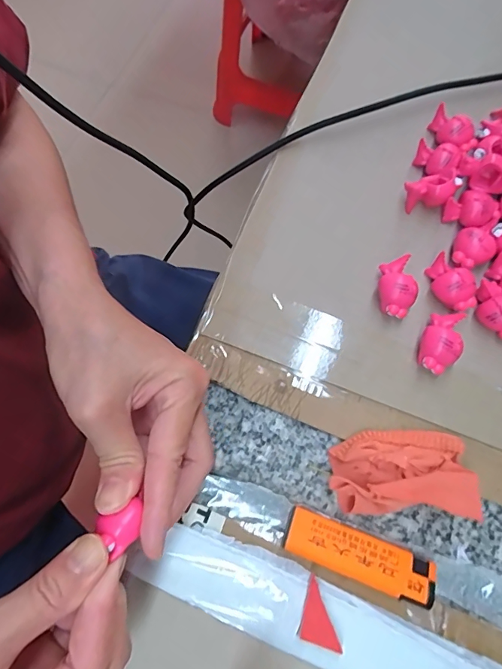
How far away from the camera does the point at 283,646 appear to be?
233 millimetres

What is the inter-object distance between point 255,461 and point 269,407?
0.033m

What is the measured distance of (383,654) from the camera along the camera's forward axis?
0.762 ft

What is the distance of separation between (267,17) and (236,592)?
0.841 m

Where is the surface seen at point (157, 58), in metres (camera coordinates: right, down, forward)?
(-0.430, -1.267, 1.923)

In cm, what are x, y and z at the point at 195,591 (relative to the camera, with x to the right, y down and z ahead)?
(-3.0, 13.8, 24.1)

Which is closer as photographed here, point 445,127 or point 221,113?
point 445,127

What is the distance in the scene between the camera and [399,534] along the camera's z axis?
0.253m

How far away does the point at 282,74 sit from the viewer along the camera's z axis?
1243mm

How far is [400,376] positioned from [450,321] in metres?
0.045

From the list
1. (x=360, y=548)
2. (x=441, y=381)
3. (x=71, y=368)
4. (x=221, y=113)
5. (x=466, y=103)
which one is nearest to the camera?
(x=71, y=368)

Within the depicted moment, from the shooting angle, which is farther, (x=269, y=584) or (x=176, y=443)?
(x=269, y=584)

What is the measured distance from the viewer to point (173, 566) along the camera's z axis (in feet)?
0.806

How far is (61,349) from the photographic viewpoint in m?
0.205

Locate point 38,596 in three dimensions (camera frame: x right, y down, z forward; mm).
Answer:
(-84, 103, 175)

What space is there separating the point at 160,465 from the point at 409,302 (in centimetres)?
17.7

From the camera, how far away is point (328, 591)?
0.241 meters

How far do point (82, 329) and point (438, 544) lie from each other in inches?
8.91

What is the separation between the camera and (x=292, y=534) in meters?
0.247

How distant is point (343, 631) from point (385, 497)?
0.234ft

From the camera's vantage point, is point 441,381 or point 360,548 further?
point 441,381

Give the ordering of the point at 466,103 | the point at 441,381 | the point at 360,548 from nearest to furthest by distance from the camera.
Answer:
the point at 360,548 < the point at 441,381 < the point at 466,103

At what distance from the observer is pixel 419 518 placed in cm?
25.6
